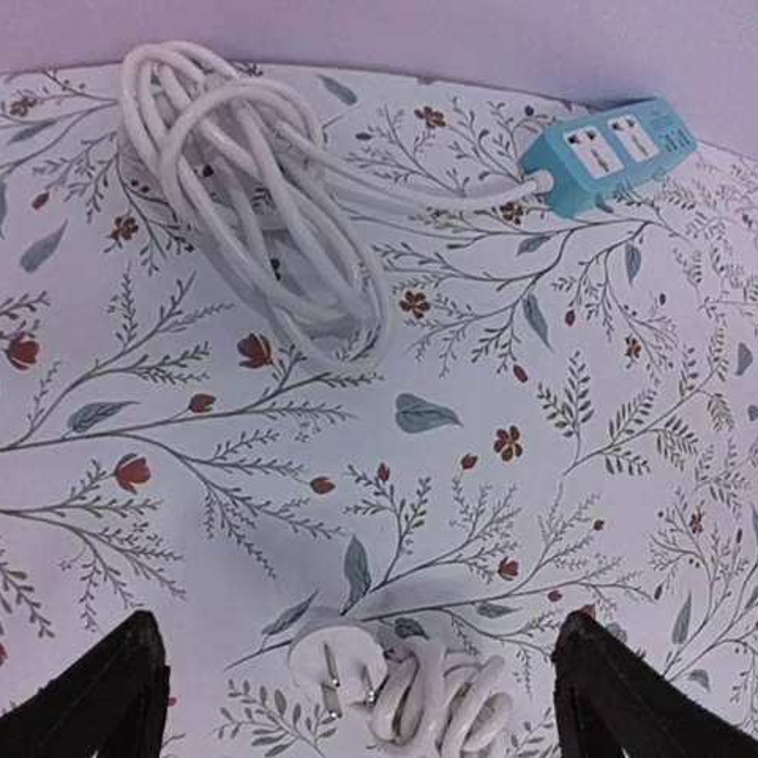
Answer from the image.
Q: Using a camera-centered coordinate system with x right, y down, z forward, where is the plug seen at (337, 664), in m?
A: (-0.007, 0.099, 0.164)
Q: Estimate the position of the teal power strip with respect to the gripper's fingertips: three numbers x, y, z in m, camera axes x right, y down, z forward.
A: (0.147, -0.184, 0.193)
